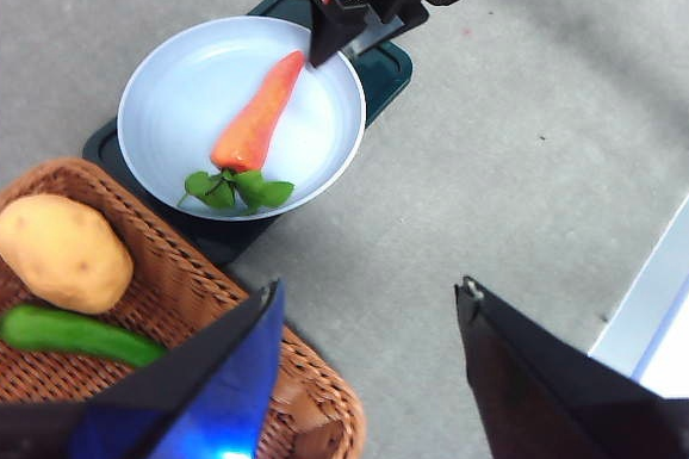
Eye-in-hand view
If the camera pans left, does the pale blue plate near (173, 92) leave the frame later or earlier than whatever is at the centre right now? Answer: later
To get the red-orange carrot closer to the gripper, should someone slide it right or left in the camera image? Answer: right
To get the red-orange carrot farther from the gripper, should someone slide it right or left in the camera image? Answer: left
